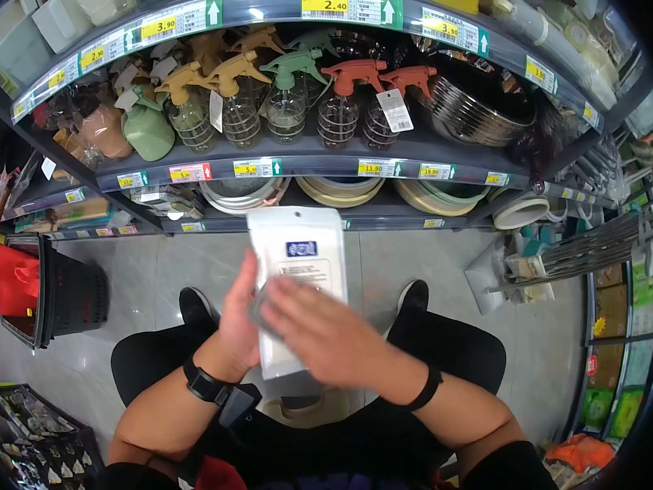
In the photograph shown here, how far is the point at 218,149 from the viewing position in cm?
44.9

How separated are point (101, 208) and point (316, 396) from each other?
1.152m

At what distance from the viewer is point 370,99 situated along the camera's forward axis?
1.287ft

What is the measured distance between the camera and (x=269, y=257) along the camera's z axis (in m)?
0.295

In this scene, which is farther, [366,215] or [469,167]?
[366,215]

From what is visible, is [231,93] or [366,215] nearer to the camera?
[231,93]

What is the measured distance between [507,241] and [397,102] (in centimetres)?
97.0

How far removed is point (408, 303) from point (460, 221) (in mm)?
396

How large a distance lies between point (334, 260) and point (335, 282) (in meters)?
0.030

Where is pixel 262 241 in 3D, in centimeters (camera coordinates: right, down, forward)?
(-7.6, -0.4, 29.1)

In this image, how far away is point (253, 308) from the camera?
264 mm

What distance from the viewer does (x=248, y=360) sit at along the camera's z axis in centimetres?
27.7

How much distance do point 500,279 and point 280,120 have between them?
40.58 inches

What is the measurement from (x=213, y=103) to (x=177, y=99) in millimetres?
66

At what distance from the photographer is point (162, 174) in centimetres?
51.5

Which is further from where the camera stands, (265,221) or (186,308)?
(186,308)

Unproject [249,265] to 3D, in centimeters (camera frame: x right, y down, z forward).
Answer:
(-8.8, 2.3, 27.8)

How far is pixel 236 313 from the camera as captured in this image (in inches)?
10.21

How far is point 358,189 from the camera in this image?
0.680 meters

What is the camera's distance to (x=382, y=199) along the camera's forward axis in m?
0.807

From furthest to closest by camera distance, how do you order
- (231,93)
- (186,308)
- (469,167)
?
(186,308), (469,167), (231,93)

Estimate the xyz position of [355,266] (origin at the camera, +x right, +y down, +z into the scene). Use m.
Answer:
(0.107, 0.081, 0.929)

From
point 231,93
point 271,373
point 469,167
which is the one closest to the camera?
point 271,373
